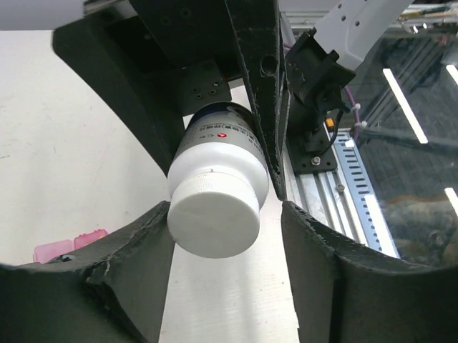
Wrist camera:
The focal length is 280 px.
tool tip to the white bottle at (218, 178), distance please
Approx. 0.038 metres
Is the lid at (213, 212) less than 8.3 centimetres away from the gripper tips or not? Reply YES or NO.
YES
